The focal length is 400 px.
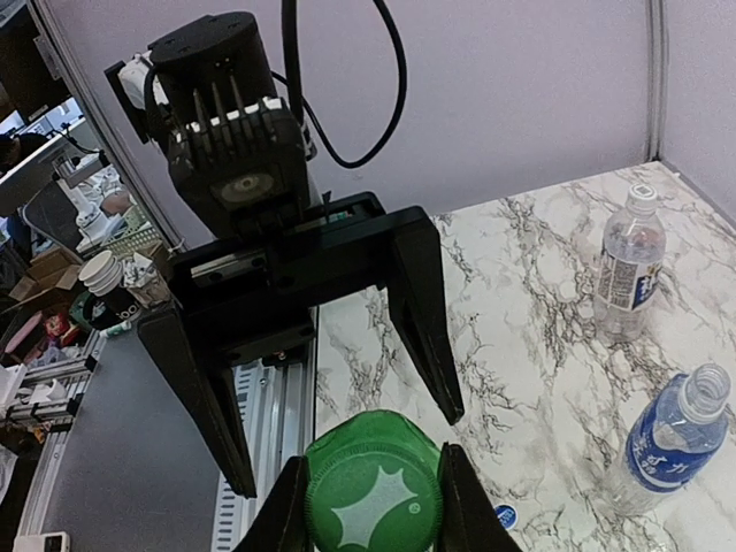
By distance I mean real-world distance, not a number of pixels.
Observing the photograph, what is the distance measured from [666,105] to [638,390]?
1.961 ft

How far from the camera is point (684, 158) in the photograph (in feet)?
1.86

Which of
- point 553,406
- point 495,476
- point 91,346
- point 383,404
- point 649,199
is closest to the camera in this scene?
point 649,199

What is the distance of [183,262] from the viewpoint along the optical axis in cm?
15.9

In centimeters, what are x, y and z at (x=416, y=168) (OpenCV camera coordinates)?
(10.6, -18.8, 69.7)

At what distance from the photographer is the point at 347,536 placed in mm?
68

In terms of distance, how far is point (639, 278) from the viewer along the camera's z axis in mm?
329

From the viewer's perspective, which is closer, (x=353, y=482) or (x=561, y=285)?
(x=353, y=482)

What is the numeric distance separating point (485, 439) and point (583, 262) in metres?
0.30

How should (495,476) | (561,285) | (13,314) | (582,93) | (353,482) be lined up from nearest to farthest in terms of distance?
(353,482) < (495,476) < (561,285) < (582,93) < (13,314)

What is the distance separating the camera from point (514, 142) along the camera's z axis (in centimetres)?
66.9

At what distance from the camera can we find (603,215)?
1.856 ft

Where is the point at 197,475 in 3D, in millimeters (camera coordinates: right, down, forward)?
(-210, 264, 443)

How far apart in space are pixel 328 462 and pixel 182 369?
0.281 feet

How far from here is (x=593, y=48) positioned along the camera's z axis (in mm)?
547

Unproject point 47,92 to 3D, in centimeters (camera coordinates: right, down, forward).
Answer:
(-65.8, -38.2, 60.2)

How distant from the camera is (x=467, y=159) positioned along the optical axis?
2.261 ft

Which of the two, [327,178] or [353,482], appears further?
[327,178]

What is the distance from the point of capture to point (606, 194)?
0.60 metres

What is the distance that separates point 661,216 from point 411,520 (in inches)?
26.65

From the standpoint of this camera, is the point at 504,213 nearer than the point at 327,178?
Yes

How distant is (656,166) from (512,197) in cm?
32.4

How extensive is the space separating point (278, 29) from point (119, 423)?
27.04 inches
